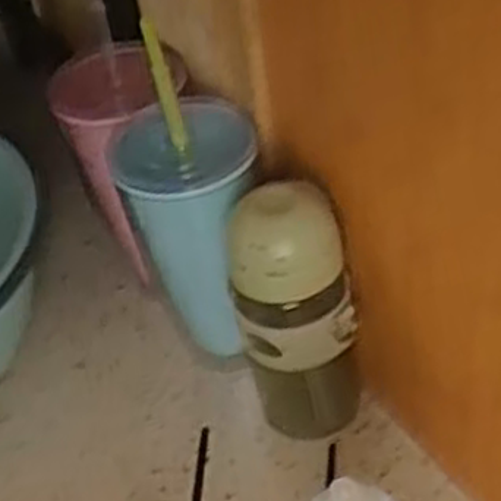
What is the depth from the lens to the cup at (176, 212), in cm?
75.6
